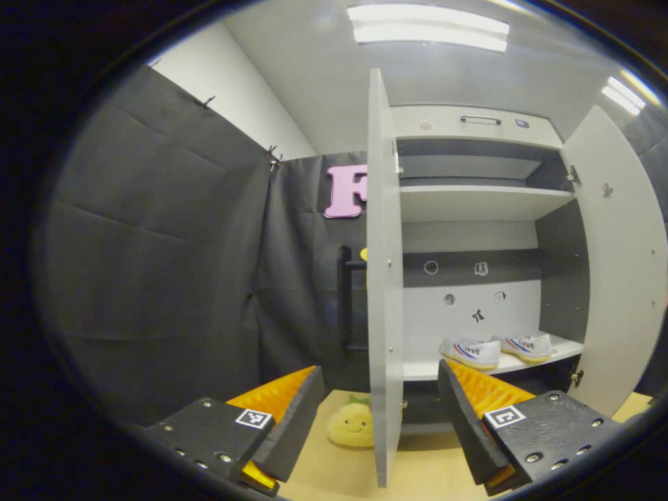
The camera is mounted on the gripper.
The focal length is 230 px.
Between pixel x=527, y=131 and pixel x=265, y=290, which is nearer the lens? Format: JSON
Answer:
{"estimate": "pixel x=527, y=131"}
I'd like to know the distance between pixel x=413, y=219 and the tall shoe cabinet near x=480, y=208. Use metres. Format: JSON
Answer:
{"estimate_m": 0.222}
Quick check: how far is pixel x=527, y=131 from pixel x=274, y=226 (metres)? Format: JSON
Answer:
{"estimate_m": 1.207}
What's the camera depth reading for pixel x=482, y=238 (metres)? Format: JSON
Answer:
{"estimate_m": 0.633}
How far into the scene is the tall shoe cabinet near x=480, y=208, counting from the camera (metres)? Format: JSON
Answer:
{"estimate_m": 0.532}
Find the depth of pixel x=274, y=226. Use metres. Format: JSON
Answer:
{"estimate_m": 1.203}
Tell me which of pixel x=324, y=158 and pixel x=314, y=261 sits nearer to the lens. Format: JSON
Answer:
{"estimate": "pixel x=314, y=261"}
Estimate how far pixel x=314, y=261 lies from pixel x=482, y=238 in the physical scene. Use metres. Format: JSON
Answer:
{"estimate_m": 0.769}
